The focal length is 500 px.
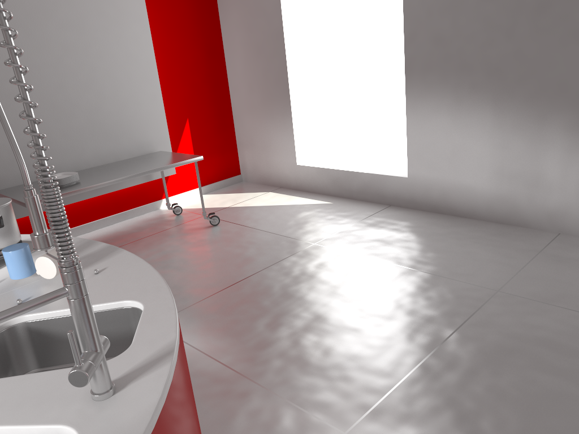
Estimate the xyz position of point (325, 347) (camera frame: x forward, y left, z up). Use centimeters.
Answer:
(267, -19, -70)

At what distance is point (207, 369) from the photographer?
2.59m

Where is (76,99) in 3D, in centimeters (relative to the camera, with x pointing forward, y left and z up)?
(442, 188, 103)

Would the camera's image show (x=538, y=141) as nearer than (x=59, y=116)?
Yes

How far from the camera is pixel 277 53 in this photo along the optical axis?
5.25 m

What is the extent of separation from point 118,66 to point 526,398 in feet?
13.8

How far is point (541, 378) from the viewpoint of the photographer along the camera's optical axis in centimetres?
227

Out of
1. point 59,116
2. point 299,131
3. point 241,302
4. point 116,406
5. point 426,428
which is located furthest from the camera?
point 299,131

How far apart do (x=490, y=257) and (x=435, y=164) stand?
3.70 ft

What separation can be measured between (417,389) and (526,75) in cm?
251

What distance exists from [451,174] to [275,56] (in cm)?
226

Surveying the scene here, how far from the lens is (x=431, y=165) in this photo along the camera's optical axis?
437cm

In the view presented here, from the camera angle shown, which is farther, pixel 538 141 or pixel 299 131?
pixel 299 131

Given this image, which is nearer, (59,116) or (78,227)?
(59,116)

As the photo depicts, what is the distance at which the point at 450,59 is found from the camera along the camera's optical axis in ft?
13.0

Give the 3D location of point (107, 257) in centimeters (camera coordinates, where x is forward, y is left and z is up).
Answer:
(181, 66, -15)

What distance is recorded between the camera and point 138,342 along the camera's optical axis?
4.07 feet

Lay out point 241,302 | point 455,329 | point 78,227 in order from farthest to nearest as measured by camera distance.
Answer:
point 78,227 > point 241,302 > point 455,329

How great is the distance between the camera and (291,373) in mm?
2495

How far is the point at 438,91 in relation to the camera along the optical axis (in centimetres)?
412

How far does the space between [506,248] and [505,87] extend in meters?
1.20

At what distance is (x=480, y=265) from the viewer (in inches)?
134

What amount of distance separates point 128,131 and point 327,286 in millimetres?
2652
